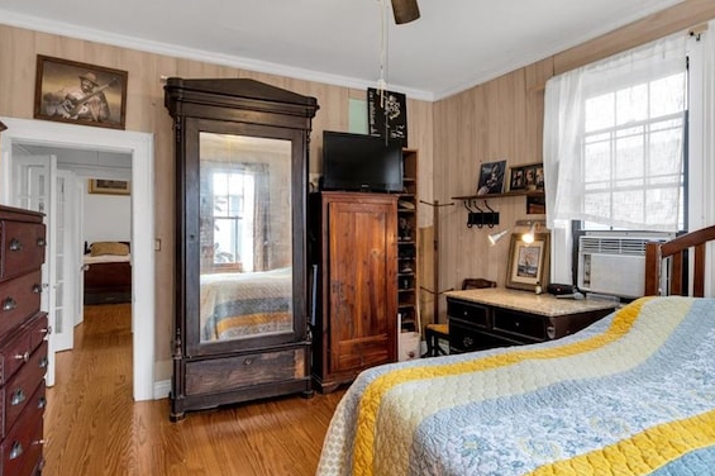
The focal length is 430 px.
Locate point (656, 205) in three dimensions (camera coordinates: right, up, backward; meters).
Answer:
(1.81, 0.19, -2.61)

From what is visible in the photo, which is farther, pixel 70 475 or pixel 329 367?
pixel 329 367

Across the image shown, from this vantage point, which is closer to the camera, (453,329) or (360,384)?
(360,384)

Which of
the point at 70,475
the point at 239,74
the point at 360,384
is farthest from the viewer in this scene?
the point at 239,74

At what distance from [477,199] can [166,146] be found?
266 centimetres

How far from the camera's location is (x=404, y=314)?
4.17 meters

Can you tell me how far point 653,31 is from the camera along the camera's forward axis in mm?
2700

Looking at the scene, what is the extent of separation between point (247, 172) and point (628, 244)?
2.69m

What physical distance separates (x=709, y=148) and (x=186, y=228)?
322 centimetres

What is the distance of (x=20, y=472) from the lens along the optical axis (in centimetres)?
170

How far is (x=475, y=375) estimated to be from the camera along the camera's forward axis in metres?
1.47

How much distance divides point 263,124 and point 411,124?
1.79 m

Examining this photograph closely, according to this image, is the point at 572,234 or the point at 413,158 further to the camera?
the point at 413,158

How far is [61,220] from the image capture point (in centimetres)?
450

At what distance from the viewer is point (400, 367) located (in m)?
1.57

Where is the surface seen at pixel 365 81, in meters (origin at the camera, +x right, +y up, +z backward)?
(0.07, 1.48, -4.14)

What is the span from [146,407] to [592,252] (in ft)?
11.2

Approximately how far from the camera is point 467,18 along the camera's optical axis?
2916 millimetres

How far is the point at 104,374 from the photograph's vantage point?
12.9 ft

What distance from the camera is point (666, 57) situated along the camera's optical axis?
8.47 feet

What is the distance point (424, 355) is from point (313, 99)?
2.63 meters

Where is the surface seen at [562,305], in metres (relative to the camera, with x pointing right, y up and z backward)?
(1.32, -0.44, -2.76)

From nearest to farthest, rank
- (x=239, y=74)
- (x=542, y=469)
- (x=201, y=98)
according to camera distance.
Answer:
(x=542, y=469) → (x=201, y=98) → (x=239, y=74)
